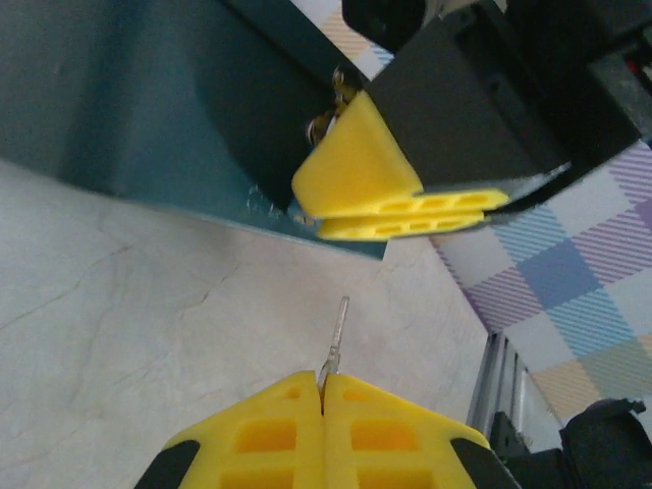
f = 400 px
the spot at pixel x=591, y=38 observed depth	101 millimetres
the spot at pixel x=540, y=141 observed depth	117 millimetres
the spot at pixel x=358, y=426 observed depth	70 millimetres
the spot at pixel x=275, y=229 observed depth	141 millimetres
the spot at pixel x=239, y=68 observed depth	112 millimetres
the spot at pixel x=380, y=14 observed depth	173 millimetres
